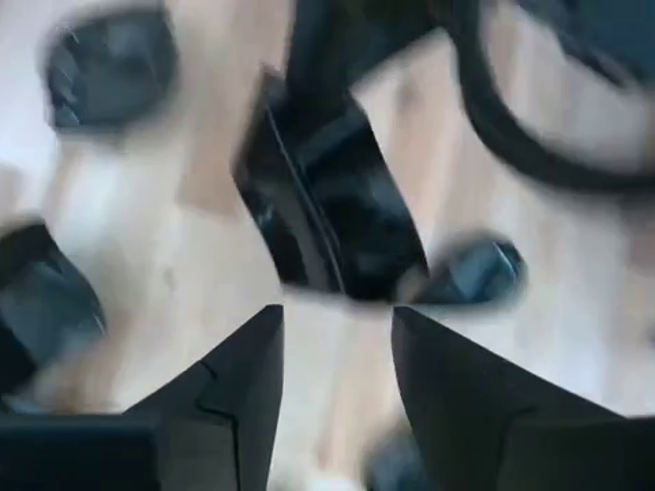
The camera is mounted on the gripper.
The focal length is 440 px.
**In this picture, how far from the camera is point column 360, row 468 (millimetres)? Just the number.**
286

**Estimate the distance between the camera and point column 143, row 173. (in millimetres) Just the number.**
299

**need distance point column 603, row 292 to point column 217, row 377
(in millimetres) Just the number.**
325

